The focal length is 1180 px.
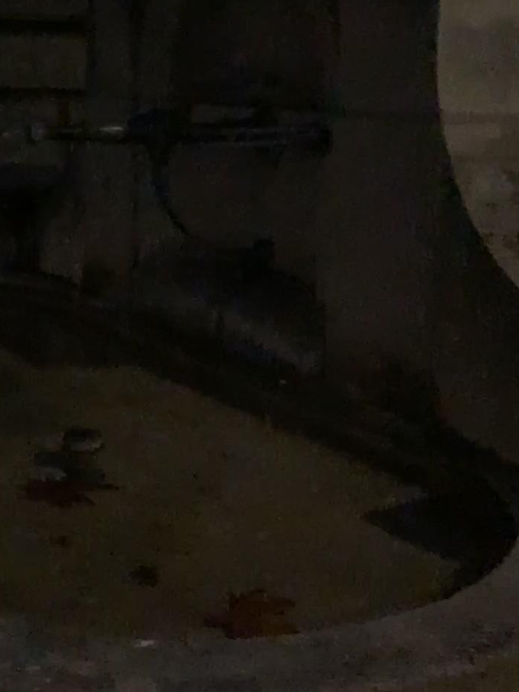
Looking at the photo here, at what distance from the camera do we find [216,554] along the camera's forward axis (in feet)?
9.98

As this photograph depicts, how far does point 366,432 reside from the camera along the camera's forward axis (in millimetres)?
2334

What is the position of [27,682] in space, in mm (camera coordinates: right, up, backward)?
(-253, -367, -1274)

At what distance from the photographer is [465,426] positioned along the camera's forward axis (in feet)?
6.82

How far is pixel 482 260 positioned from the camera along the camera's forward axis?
2010 millimetres

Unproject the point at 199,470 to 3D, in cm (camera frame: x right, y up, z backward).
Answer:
(-16, -33, -310)

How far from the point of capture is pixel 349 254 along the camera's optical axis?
2343mm

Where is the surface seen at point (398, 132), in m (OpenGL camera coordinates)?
(0.25, 0.38, -2.15)

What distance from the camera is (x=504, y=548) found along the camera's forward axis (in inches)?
77.9

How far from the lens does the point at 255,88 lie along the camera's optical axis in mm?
2750

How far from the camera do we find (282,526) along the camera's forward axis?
273 centimetres

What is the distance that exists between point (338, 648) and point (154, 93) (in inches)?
78.9

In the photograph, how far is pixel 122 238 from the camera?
335cm
